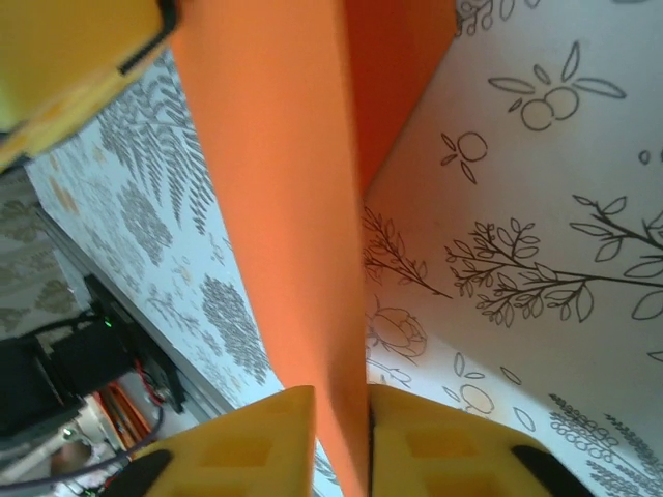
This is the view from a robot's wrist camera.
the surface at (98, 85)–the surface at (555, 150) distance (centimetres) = 10
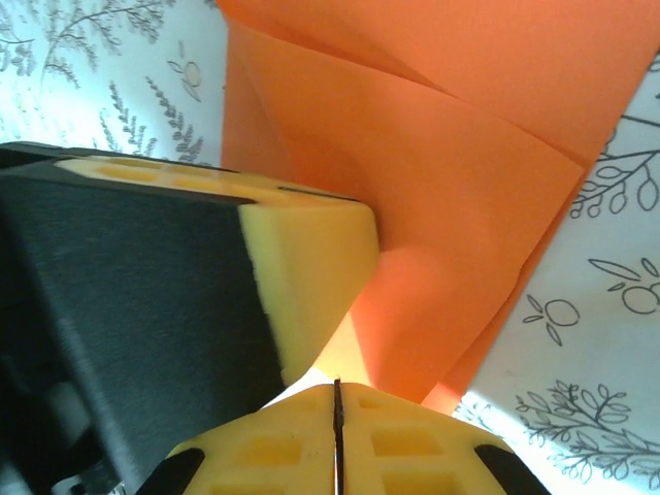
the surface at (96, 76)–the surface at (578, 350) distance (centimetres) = 19
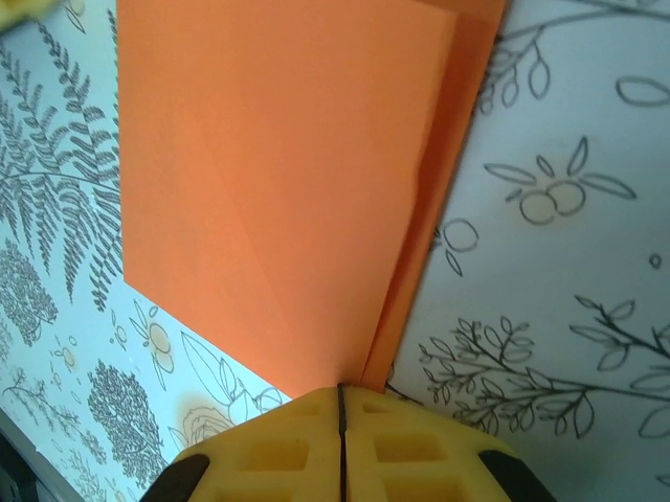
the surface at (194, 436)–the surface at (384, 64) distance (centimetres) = 13
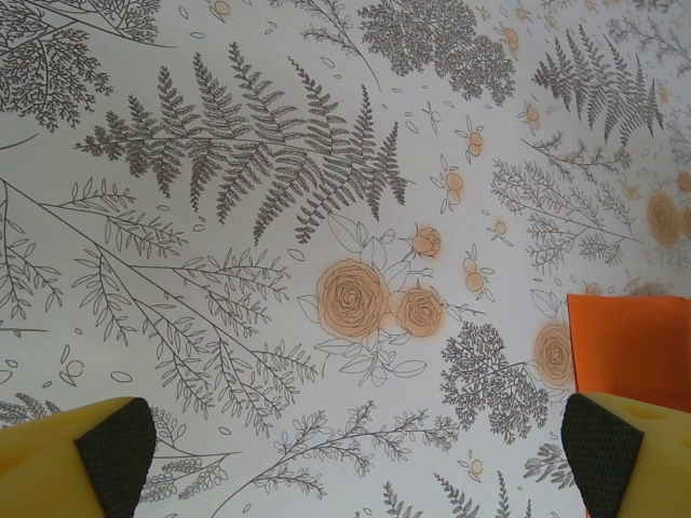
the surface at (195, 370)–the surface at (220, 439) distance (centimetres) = 3
